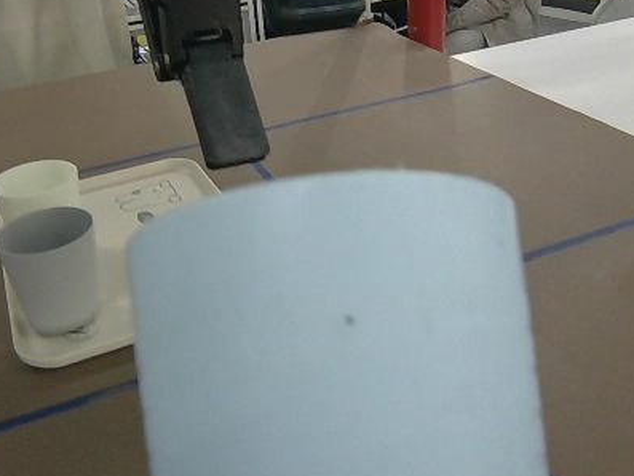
Query: I need the length of the cup at [53, 270]. Report lengths in inches.
Result: 4.0 inches
Query: Width of the cup at [53, 270] please. Report lengths in inches.
Result: 2.6 inches
Query: How far from the camera would you say the cup at [53, 270] is (inches)?
Result: 21.9 inches
